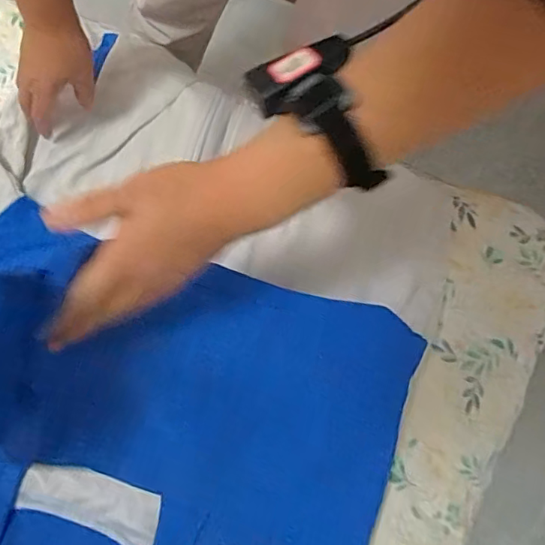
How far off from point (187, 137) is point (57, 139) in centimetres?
15.5

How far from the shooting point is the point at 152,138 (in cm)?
59.4

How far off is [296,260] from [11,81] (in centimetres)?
42.0

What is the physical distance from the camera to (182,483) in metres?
0.519

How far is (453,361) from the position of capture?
0.580 meters

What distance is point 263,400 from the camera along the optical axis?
534 mm

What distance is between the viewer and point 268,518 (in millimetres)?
511

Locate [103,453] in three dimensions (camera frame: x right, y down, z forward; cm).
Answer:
(-17.0, 17.5, 52.0)

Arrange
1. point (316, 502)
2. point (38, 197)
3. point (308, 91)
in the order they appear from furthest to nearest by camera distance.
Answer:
point (38, 197) → point (316, 502) → point (308, 91)

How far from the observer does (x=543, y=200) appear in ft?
4.413

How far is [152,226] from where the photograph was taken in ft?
1.003

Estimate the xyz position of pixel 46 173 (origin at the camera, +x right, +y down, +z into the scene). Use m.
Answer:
(-0.264, -0.116, 0.570)

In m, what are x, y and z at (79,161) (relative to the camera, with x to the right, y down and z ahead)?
(-0.228, -0.132, 0.579)

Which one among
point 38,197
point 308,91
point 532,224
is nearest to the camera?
point 308,91

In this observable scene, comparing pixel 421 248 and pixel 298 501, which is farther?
pixel 421 248

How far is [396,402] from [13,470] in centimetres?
36.7

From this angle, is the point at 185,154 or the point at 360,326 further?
the point at 185,154

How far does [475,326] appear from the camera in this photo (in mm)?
592

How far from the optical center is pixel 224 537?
50.9 cm

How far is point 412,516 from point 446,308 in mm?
202

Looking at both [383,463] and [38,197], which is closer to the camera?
[383,463]

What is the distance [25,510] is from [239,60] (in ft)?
3.504

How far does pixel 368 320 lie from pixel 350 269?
2.61 inches
